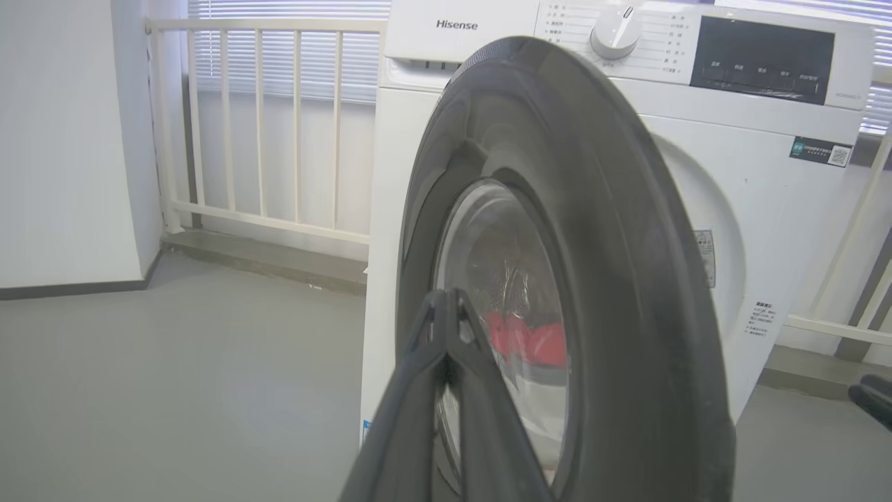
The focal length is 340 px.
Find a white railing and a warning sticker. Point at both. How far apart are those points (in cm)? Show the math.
White railing: at (342, 26), depth ≈ 127.0 cm
Warning sticker: at (760, 321), depth ≈ 43.1 cm
Difference in the image plane ≈ 129.2 cm
Depth difference = 127.0 - 43.1 = 83.9 cm
Total distance = √(difference in the image plane² + depth difference²) = √(129.2² + 83.9²) = 154.1 cm
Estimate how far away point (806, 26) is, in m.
0.35
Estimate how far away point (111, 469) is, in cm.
61.7
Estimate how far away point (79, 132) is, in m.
1.18
